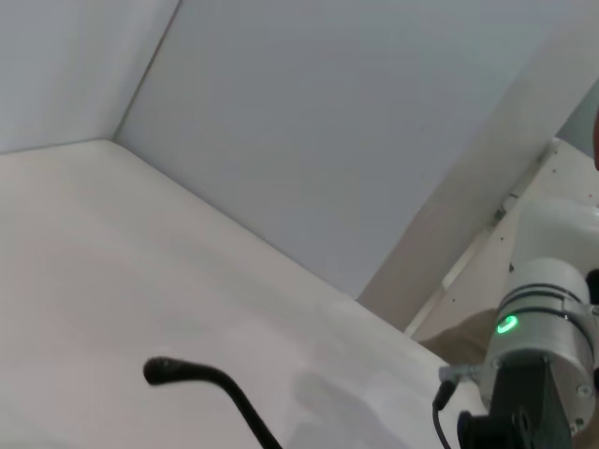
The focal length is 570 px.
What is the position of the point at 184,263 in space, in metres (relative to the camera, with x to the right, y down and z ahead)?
(-0.107, 0.036, 0.565)

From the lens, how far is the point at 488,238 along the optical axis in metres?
1.333

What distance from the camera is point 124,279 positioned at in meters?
0.490

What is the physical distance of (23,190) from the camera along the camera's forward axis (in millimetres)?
520

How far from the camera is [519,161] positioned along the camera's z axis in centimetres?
130.5

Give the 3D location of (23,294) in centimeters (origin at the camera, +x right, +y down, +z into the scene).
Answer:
(-19.2, 4.8, 41.1)

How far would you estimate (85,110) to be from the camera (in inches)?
25.20

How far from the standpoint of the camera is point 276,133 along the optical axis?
0.663 metres

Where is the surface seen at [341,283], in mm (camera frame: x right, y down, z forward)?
(58, 70, 694)

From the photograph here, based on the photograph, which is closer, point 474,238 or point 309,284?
point 309,284

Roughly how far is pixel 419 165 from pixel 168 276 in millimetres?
301

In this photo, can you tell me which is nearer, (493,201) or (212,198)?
(212,198)

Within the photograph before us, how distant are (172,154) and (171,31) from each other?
143mm

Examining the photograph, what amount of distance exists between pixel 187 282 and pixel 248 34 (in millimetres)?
292

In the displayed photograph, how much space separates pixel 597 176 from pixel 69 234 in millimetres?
1189

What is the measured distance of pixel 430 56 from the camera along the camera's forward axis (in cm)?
60.8

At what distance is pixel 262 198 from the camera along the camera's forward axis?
2.256 feet

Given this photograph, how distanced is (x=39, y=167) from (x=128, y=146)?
157mm

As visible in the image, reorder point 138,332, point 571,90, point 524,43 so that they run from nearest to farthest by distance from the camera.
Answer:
1. point 138,332
2. point 524,43
3. point 571,90

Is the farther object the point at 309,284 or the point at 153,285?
the point at 309,284

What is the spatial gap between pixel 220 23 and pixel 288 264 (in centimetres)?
28.8

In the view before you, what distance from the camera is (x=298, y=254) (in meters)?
0.697

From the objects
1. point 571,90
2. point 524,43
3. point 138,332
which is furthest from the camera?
point 571,90
